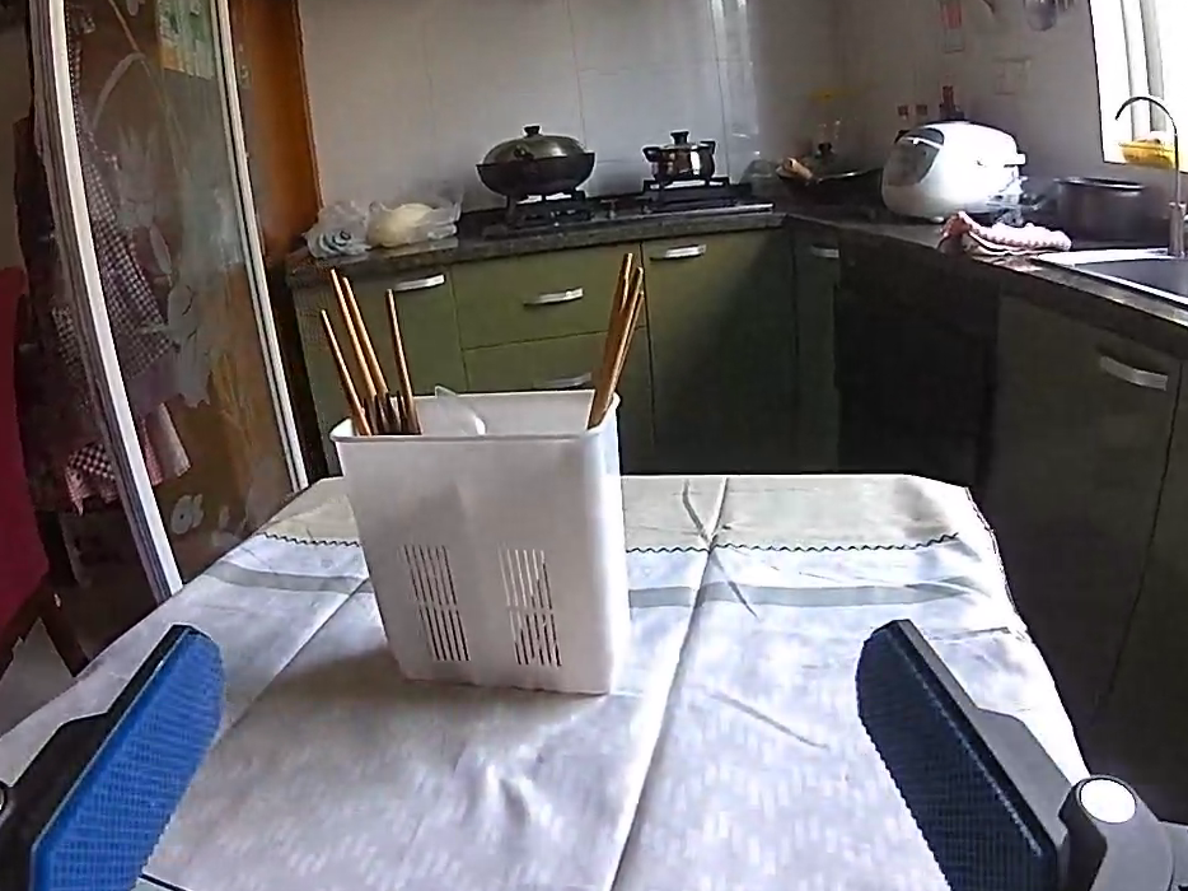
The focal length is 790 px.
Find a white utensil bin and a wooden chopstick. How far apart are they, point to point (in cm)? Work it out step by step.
White utensil bin: pixel (490, 537), depth ≈ 39.2 cm
Wooden chopstick: pixel (363, 428), depth ≈ 42.7 cm
Offset across the image ≈ 9.0 cm
Depth offset = 42.7 - 39.2 = 3.5 cm
Total distance = sqrt(offset across the image^2 + depth offset^2) = sqrt(9.0^2 + 3.5^2) = 9.7 cm
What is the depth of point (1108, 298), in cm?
79.0
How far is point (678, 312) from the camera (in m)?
1.947
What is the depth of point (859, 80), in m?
2.155
